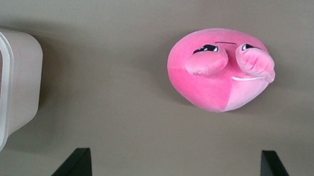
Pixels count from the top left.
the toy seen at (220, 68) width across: 0.171 meters
